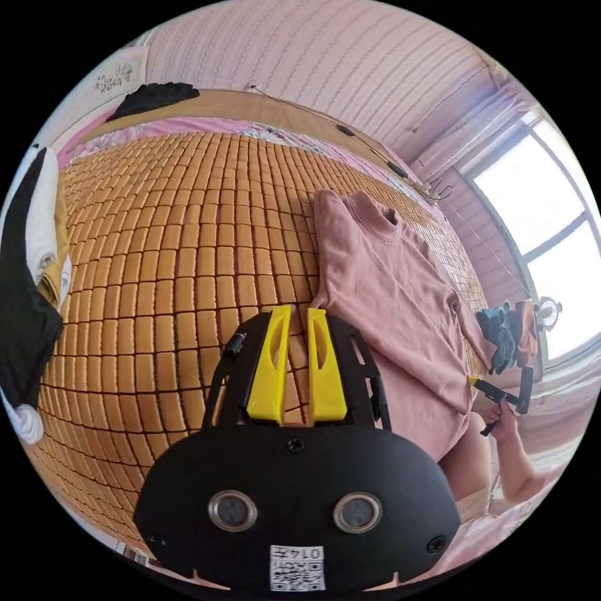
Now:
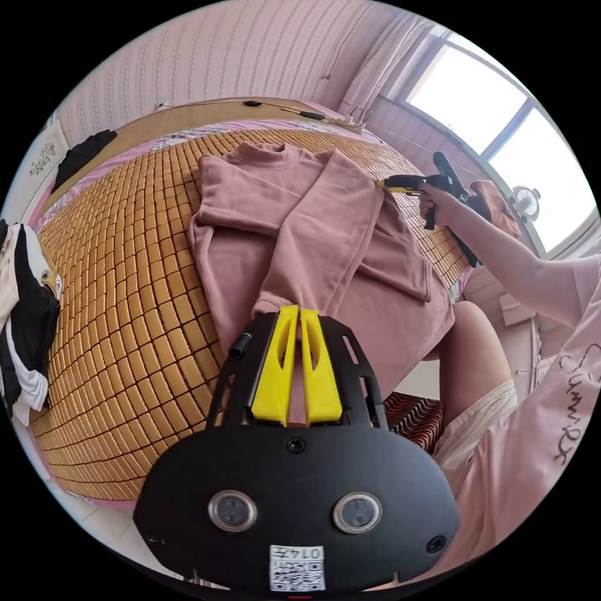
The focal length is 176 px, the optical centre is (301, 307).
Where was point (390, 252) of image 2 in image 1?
[450, 370]
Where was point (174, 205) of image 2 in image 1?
[281, 248]
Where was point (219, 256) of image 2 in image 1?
hidden
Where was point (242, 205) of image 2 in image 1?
[364, 292]
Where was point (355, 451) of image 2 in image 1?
on the gripper
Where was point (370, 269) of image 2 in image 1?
[438, 390]
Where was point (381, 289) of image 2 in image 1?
[438, 407]
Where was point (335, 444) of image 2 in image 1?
on the gripper
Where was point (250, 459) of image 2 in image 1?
on the gripper
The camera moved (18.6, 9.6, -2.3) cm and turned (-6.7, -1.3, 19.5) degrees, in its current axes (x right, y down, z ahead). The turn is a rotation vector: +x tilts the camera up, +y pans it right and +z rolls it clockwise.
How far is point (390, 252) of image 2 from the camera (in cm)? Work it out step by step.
Same point in image 1: (450, 370)
Lens distortion: too large to triangulate
Depth by eye: about 31.8 cm
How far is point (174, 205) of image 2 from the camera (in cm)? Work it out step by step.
Same point in image 1: (281, 248)
Lens distortion: too large to triangulate
Depth by eye: about 24.6 cm
